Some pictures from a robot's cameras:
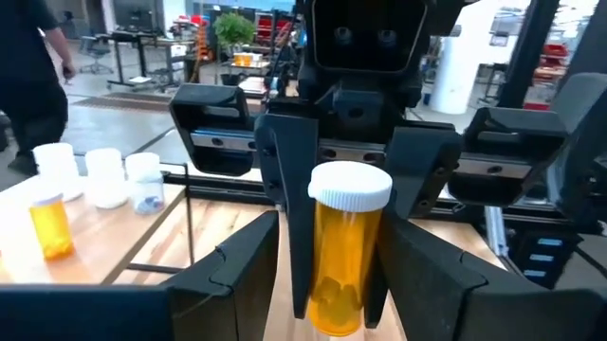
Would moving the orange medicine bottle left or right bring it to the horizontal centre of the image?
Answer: right
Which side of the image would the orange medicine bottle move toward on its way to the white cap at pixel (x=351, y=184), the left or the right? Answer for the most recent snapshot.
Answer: right
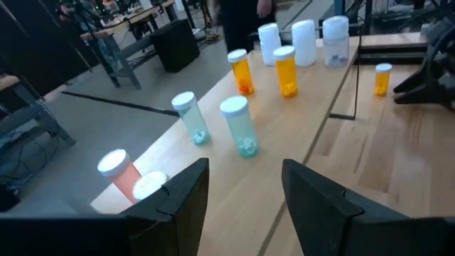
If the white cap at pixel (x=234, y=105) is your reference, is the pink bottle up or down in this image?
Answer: down
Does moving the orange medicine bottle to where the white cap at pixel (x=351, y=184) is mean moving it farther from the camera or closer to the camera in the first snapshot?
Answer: closer
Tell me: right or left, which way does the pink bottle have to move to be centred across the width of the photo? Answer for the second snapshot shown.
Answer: right
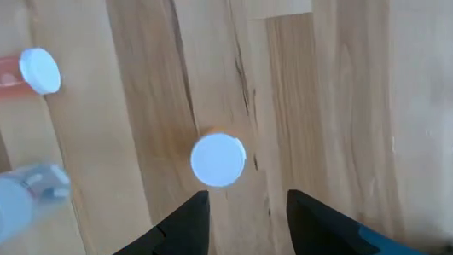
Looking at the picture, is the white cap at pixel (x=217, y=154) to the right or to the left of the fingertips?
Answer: left
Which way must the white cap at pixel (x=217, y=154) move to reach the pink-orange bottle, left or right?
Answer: left
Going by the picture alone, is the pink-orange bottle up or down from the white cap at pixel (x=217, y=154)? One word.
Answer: up
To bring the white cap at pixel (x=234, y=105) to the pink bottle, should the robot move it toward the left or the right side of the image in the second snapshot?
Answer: left
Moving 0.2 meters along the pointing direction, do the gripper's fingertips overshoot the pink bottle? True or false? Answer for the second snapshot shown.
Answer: true
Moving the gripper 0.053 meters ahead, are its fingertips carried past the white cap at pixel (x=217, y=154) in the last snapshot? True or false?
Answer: true
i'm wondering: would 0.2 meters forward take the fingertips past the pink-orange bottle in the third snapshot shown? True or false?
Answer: true
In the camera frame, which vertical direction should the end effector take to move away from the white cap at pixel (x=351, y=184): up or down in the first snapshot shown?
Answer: down
